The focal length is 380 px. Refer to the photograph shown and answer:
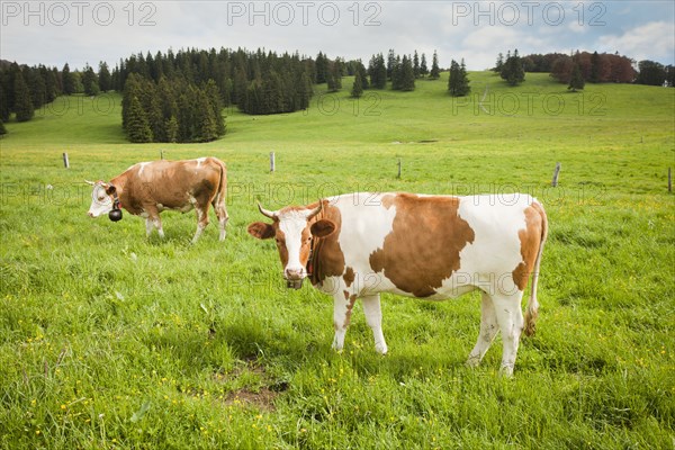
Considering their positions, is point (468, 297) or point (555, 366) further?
point (468, 297)

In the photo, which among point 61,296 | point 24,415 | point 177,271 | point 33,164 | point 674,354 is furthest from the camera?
point 33,164

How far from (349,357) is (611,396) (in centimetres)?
250

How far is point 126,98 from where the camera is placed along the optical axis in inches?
2749

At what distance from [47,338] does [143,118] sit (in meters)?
69.7

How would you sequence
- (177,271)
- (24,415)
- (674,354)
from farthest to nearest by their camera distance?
(177,271) > (674,354) > (24,415)

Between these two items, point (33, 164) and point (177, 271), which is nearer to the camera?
point (177, 271)

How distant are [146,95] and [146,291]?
75763 mm

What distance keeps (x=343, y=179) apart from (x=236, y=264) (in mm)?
13375

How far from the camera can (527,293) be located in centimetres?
666

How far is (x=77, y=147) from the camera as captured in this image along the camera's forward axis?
1914 inches

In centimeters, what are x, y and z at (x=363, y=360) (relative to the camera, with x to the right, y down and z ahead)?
(30, 152, 430)

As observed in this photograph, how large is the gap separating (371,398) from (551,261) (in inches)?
219

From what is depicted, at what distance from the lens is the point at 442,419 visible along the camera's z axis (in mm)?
3416

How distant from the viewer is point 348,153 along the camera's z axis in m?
36.3

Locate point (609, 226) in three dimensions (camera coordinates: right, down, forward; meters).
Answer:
(6.48, 0.04, 9.18)

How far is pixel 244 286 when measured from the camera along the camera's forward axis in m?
6.34

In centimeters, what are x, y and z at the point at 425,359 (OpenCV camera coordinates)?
(101, 154, 441)

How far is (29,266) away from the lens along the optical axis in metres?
6.48

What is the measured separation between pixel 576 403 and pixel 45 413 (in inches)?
182

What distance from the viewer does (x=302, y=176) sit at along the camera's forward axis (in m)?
21.8

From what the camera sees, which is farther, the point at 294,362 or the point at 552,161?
the point at 552,161

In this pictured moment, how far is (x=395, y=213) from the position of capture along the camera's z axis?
4.55 metres
